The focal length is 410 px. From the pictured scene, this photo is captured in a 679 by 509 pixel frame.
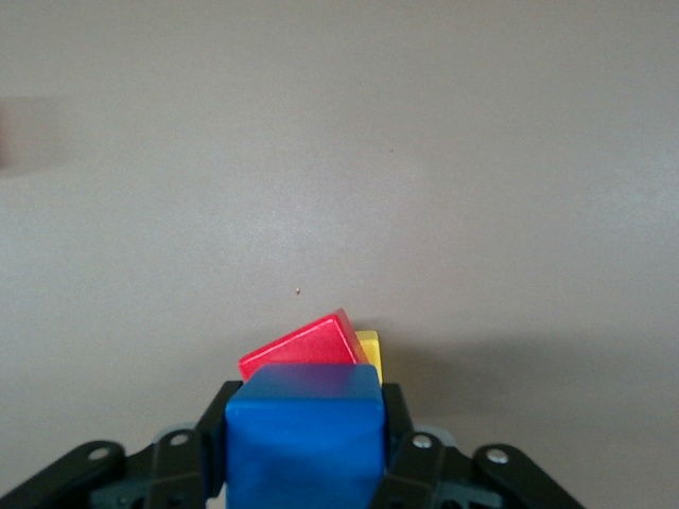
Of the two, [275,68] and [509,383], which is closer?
[509,383]

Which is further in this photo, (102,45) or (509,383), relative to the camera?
(102,45)

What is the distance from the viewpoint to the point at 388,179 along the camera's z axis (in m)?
0.28

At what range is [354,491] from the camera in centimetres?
12.1

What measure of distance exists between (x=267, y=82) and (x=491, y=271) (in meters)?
0.20

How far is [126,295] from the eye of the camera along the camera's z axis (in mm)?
287

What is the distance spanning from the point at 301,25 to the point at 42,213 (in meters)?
0.23

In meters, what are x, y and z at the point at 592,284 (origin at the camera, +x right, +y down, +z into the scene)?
(0.165, 0.019, 0.269)

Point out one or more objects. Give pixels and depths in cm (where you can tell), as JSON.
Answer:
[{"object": "yellow block", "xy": [369, 348]}, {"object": "red block", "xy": [301, 346], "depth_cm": 18.2}, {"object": "blue block", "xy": [305, 428], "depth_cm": 12.0}]

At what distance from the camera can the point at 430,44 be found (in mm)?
287

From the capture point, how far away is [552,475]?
0.860ft

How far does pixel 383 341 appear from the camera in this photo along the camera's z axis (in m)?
0.27

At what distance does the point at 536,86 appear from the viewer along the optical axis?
0.28 metres

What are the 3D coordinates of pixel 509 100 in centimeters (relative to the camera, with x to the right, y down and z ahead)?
(11.5, -10.7, 28.1)

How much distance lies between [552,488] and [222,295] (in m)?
0.23

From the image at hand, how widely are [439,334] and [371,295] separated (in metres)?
0.05

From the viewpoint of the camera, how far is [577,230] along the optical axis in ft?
0.89

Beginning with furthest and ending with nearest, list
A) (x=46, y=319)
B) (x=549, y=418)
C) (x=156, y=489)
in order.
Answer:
(x=46, y=319) > (x=549, y=418) > (x=156, y=489)
